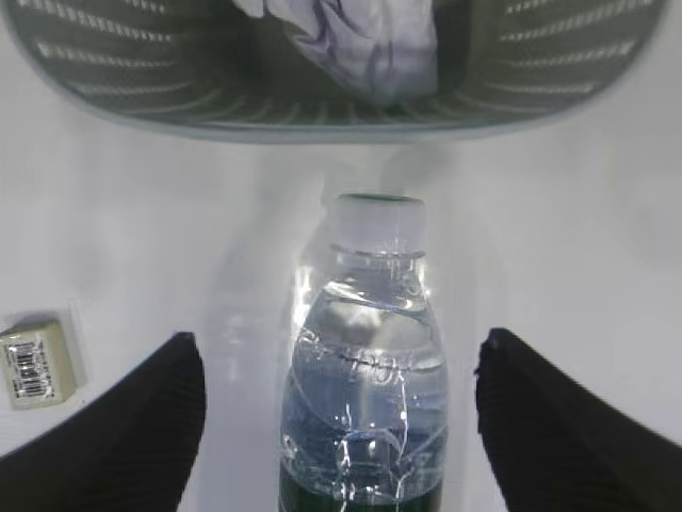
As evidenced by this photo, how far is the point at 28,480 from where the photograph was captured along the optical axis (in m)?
0.066

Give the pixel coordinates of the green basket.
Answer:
[319, 111]

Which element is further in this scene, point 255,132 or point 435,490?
point 435,490

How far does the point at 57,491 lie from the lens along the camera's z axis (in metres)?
0.064

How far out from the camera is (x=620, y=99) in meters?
0.208

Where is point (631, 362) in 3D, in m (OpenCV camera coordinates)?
(0.122, 0.054, 0.224)

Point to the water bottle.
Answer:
[369, 364]

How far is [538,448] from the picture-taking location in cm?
8.9

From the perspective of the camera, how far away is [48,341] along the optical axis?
207mm

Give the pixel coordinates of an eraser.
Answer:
[37,364]

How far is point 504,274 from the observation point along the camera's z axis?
0.714ft

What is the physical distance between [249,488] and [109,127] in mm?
163

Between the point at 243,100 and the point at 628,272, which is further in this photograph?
the point at 628,272

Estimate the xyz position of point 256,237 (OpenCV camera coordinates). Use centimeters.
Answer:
(-3.6, 0.1, 21.4)

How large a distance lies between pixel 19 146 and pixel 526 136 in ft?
0.657

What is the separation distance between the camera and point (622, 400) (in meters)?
0.227

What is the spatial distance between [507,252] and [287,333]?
0.098 meters

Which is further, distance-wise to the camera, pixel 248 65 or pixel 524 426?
pixel 248 65

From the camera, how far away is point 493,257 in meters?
0.217

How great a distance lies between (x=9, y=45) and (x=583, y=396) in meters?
0.226
